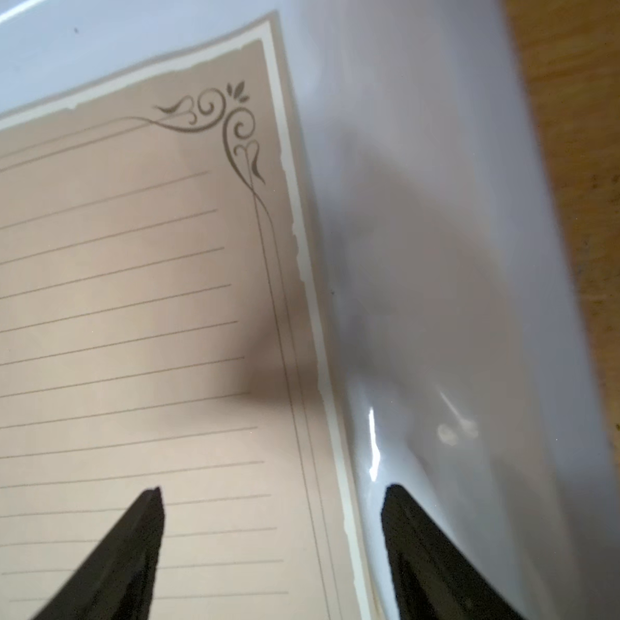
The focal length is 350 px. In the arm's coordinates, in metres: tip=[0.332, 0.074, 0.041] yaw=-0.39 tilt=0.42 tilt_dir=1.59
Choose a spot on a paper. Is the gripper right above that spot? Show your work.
Paper: pixel (83, 249)
Where the gripper would land: (279, 457)
Offset right in the image ≈ -0.072 m
Offset up in the image ≈ 0.068 m
Image right, in the arm's axes = (cos(yaw), sin(yaw)) = (cos(-0.39), sin(-0.39)) = (0.925, -0.380)
Image up, in the arm's axes = (-sin(yaw), cos(yaw)) = (0.380, 0.925)
Move = offset right × image right + offset up × image up = -0.072 × (0.925, -0.380) + 0.068 × (0.380, 0.925) = (-0.041, 0.090) m
New position = tip + move = (0.332, 0.074) + (-0.041, 0.090) = (0.291, 0.164) m
Distance to move = √((-0.041)² + 0.090²) = 0.099 m
Lined up (within 0.02 m)? 0.099 ≥ 0.02, so no
